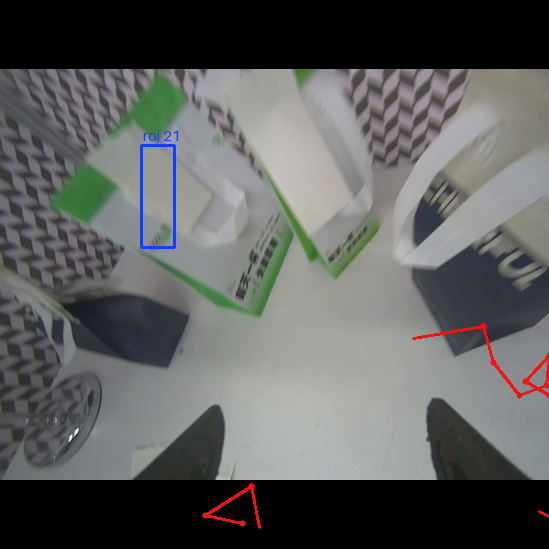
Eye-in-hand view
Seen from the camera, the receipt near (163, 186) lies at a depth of 12.6 inches.
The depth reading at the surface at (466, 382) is 9.3 inches.
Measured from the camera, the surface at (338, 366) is 12.2 inches away.
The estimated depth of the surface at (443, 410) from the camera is 2.8 inches.
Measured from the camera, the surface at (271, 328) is 15.2 inches away.
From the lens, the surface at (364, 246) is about 15.0 inches away.
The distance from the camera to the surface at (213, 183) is 14.3 inches.
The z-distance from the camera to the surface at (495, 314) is 5.9 inches.
